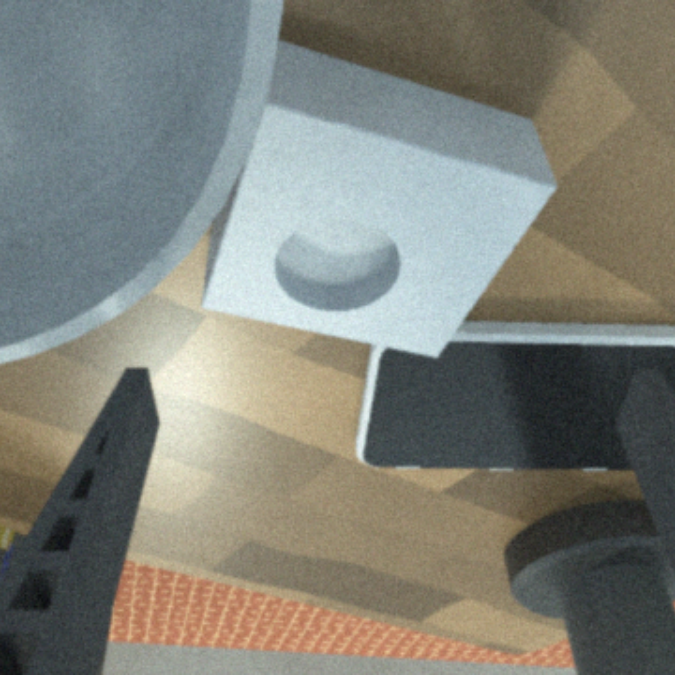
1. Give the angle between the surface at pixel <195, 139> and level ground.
~79 deg.
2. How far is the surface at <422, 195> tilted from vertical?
~90 deg.
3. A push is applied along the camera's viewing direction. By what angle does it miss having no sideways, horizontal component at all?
~48 deg.
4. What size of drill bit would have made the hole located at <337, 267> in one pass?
~3.0 centimeters.
